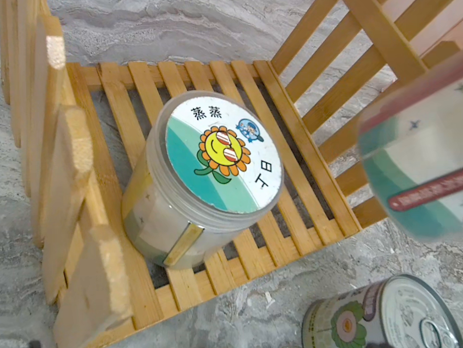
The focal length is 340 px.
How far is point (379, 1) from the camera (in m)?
0.288
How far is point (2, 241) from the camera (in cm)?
22.6
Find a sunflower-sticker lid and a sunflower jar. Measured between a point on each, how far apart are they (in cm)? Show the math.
Sunflower-sticker lid: pixel (221, 149), depth ~ 19.4 cm
Sunflower jar: pixel (207, 177), depth ~ 18.2 cm
Gap in the image plane ~ 1.6 cm
Depth gap = 19.4 - 18.2 = 1.2 cm
Total distance = sqrt(gap in the image plane**2 + depth gap**2) = sqrt(1.6**2 + 1.2**2) = 2.0 cm
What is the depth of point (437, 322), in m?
0.238
